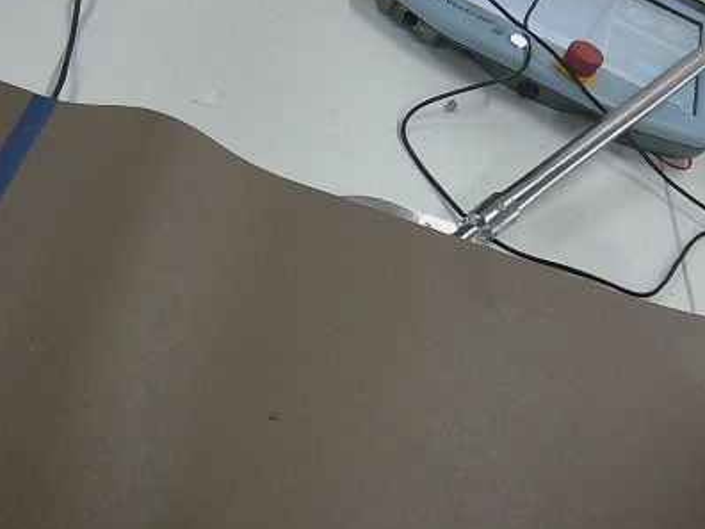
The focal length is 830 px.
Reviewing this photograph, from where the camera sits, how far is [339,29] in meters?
0.643

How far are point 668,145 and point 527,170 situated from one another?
13.3 centimetres

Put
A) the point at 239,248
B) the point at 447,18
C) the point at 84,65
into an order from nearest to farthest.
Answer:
the point at 239,248 → the point at 84,65 → the point at 447,18

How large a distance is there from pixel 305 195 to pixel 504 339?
10.3cm

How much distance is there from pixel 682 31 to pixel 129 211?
636mm

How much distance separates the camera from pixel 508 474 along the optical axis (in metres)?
0.301

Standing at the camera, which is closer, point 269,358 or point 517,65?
point 269,358

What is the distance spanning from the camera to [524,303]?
1.183 feet

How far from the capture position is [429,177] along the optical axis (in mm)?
567

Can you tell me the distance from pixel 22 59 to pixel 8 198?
243 mm

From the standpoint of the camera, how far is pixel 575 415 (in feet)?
1.083

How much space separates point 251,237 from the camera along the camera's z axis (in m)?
0.330

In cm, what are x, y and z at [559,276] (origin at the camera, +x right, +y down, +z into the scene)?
(9.4, 0.6, 38.0)

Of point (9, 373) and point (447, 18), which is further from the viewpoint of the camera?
point (447, 18)

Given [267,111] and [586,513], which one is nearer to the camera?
[586,513]

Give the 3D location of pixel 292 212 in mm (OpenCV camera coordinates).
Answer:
(-25, -22, 347)

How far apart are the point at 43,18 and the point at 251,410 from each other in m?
0.372

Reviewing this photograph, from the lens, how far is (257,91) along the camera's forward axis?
56.3cm

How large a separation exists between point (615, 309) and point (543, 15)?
402 millimetres

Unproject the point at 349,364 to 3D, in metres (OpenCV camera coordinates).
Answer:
(-0.001, 0.037, 0.308)

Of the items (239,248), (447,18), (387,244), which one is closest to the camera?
(239,248)

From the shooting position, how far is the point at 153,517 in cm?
24.6

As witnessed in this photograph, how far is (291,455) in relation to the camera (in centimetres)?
27.5
